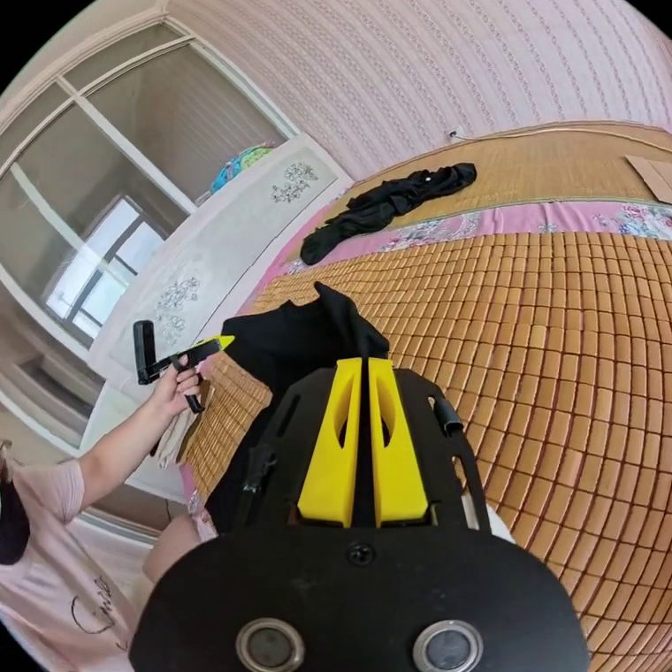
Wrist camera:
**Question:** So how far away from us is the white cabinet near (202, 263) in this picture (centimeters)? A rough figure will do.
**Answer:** 113 centimeters

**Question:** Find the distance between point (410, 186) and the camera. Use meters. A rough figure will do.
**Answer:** 0.75 meters

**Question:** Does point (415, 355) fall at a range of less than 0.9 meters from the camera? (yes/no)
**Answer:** yes

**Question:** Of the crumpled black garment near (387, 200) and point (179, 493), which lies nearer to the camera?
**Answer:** the crumpled black garment near (387, 200)

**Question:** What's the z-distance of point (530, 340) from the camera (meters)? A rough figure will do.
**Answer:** 0.26 meters

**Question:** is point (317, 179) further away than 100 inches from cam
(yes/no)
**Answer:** no

